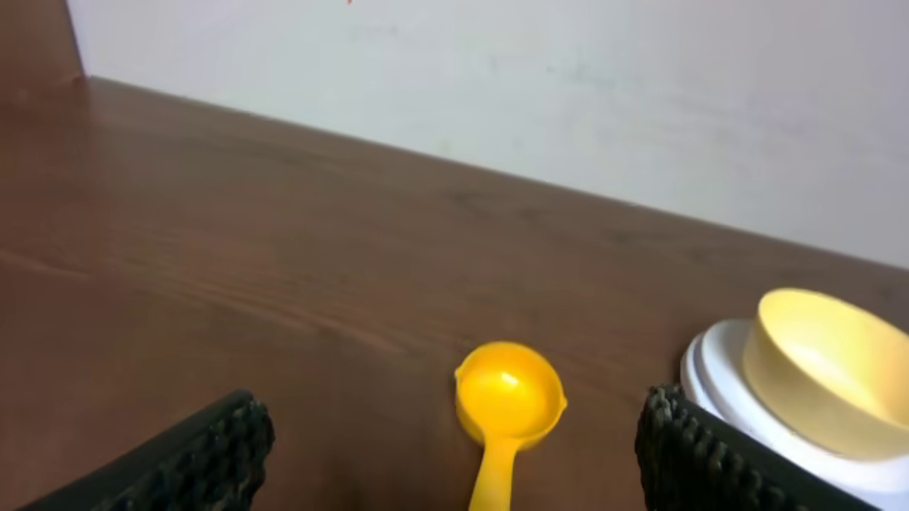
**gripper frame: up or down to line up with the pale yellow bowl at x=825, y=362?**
down

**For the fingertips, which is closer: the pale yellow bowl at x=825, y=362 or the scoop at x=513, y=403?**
scoop

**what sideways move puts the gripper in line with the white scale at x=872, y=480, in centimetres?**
24.7 right

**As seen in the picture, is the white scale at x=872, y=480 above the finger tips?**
no

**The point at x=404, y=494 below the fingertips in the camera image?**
yes

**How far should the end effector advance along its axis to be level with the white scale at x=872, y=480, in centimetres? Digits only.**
11.5

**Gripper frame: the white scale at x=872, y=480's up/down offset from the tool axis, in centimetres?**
16.7 down

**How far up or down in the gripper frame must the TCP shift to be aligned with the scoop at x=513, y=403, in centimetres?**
14.3 down

